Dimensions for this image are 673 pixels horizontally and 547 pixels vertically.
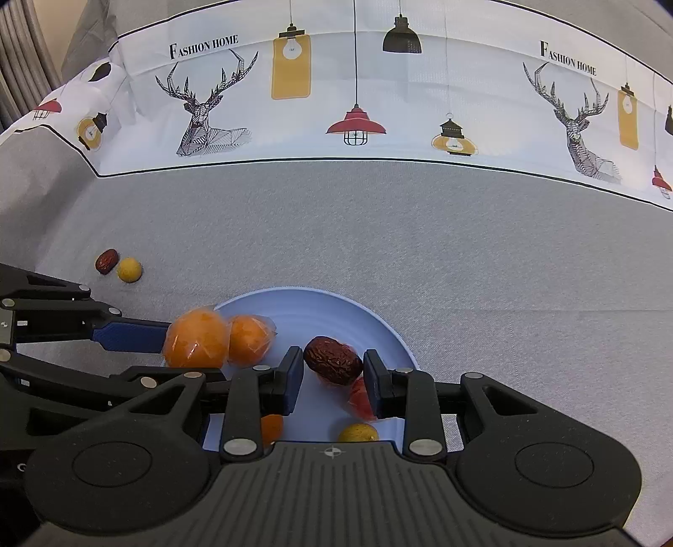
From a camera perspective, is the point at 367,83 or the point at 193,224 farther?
the point at 367,83

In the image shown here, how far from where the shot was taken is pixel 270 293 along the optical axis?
24.4cm

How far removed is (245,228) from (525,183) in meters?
0.35

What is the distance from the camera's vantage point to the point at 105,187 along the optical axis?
0.39 metres

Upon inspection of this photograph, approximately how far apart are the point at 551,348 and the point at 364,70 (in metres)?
0.43

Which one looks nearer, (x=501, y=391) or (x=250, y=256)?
(x=501, y=391)

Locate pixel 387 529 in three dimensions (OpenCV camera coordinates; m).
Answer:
(0.008, 0.038, 0.037)

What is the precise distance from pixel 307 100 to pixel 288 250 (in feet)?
0.85

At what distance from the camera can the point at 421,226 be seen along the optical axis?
1.003ft

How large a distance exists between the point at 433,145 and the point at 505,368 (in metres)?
0.30

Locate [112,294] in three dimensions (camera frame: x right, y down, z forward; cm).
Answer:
(-24.2, 1.3, 28.2)

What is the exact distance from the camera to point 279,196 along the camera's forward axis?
1.127ft

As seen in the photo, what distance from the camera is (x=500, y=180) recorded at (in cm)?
34.2

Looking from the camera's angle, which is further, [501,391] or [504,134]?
[504,134]

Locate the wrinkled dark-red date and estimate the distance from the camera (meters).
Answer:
(333, 359), 0.143 meters

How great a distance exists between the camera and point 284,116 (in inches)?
16.32

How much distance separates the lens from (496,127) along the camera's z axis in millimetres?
382

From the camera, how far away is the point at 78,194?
36.3 centimetres
